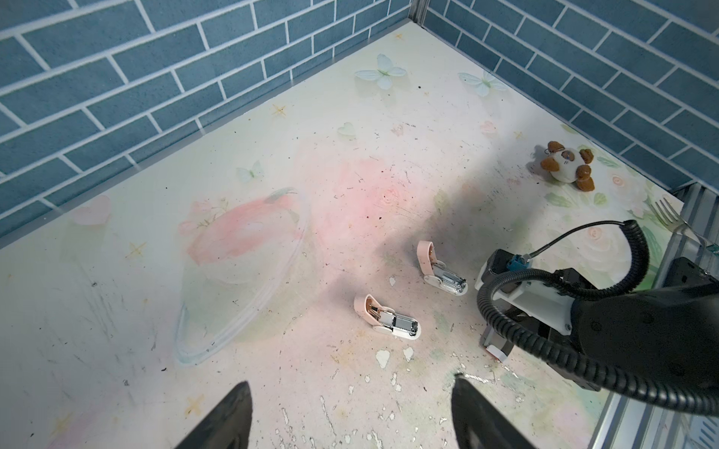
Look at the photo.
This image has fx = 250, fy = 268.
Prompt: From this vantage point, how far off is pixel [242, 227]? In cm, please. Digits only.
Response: 38.3

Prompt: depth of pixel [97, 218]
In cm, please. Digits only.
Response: 36.2

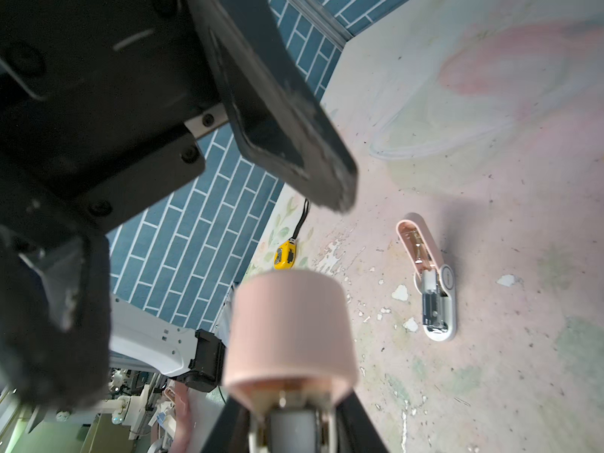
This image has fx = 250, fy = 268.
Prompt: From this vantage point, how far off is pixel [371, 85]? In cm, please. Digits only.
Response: 51.6

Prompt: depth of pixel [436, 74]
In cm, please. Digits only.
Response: 38.0

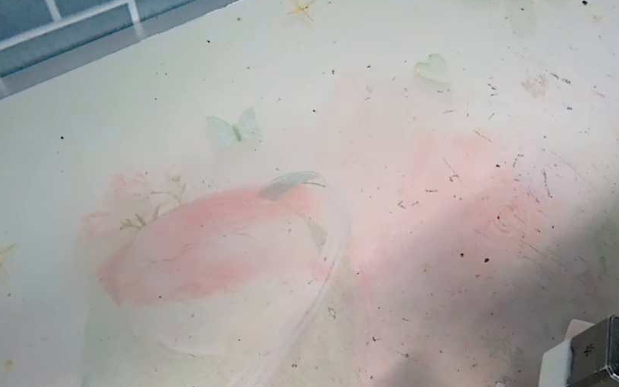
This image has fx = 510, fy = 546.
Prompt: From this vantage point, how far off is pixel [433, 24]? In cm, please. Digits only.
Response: 53.8

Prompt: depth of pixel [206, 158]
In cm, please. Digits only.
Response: 44.0

